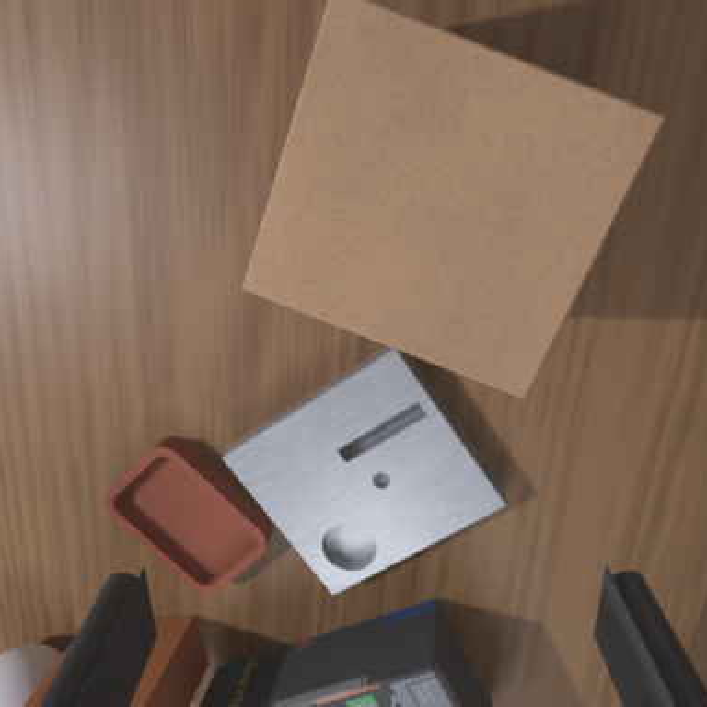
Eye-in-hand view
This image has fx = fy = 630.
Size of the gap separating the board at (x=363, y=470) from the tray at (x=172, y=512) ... 0.4 inches
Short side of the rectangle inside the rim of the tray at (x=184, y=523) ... 1.8 inches
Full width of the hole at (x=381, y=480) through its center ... 0.3 inches
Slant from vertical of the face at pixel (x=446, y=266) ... 90 deg
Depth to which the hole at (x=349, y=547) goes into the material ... 0.3 inches
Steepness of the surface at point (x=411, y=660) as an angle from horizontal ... 90 deg
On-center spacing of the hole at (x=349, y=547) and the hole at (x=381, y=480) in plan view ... 1.7 inches
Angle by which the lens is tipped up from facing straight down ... 21 deg
